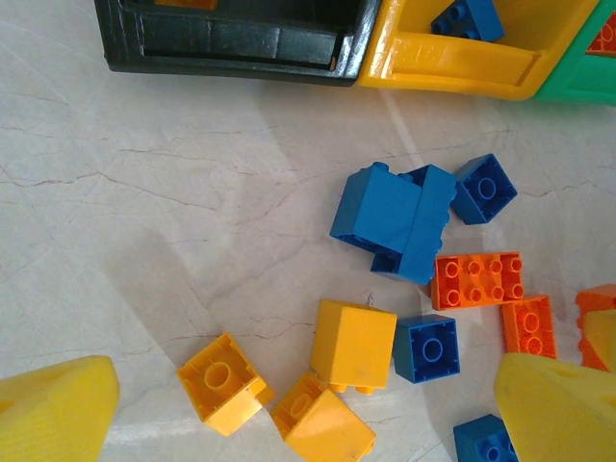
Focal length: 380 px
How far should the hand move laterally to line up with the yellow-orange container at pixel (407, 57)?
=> Right: 5.4 centimeters
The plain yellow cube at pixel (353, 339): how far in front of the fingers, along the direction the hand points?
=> 7.8 centimeters
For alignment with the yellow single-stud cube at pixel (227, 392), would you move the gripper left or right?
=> Left
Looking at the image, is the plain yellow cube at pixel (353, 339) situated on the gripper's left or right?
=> Right
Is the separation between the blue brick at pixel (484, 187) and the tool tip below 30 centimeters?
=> Yes
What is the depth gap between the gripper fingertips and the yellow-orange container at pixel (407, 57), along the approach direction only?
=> 14.8 centimeters
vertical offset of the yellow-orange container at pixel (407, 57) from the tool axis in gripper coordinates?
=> Up: 6.8 centimeters
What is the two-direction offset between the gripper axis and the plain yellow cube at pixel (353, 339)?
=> Right: 2.5 centimeters and down: 5.8 centimeters
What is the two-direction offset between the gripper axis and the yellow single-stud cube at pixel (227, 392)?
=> Left: 3.6 centimeters and down: 7.3 centimeters
